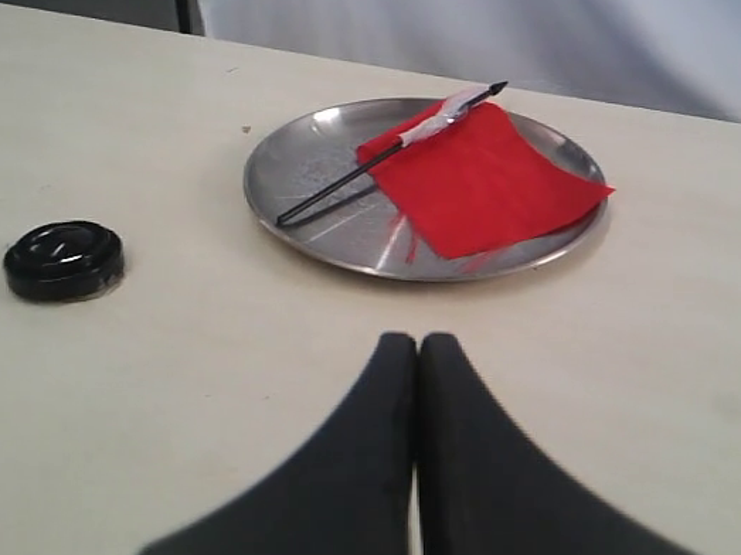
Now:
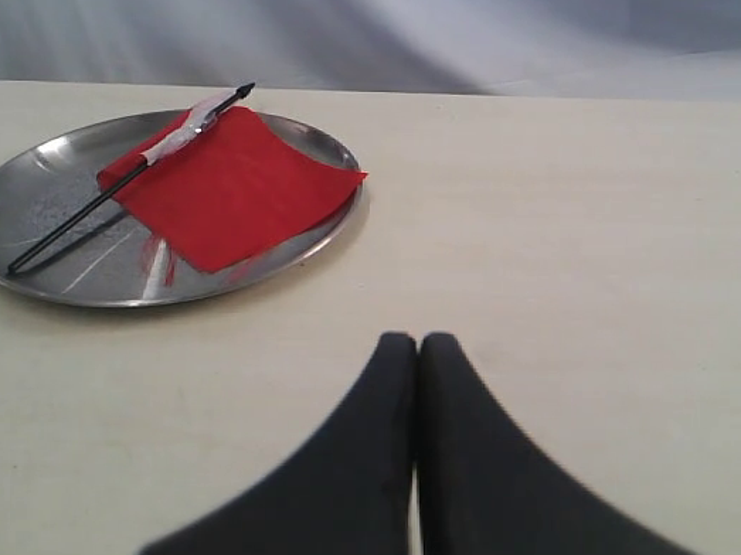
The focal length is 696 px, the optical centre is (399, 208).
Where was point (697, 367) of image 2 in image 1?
out of view
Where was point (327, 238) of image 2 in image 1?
[566, 248]
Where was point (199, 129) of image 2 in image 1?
[451, 119]
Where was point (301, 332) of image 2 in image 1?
[530, 335]
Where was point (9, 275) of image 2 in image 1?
[277, 225]
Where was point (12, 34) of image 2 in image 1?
[286, 9]
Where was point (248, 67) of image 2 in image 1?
[486, 64]
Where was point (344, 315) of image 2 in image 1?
[575, 328]
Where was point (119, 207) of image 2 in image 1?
[372, 181]
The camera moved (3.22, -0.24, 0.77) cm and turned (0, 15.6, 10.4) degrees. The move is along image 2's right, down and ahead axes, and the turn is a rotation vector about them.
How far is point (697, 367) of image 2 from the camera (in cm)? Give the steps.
Same point in image 1: out of view, so can't triangulate
Depth by eye ~ 37.4 cm
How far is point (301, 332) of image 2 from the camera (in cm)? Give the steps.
Same point in image 1: (530, 335)
Lens distortion: small
With the camera's turn undone = (530, 335) rotated by (0, -15.6, -10.4) degrees = (360, 325)
Disparity in x = 360 - 301 = 59 px
Pixels from centre = 360 - 399 = -39 px
Depth = (focal length * move right - pixels from centre * move ahead) / disparity = (696 * 3.22 - (-39) * 0.77) / 59 = (2241.12 - (-30.03)) / 59 = 2271.15 / 59 = 38.5 cm
